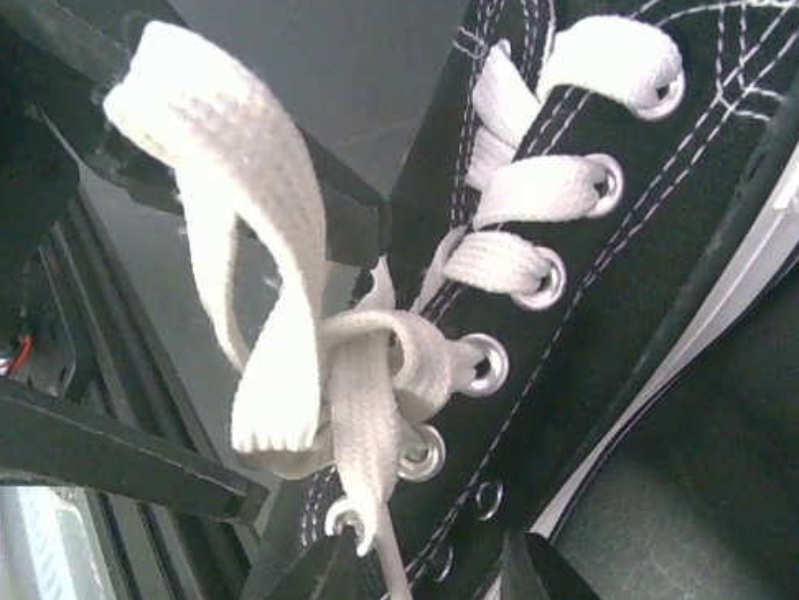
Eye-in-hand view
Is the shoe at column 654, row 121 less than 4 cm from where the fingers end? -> Nope.
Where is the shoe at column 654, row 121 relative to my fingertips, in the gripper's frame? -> Right 3.3 cm / up 5.9 cm / forward 3.1 cm.
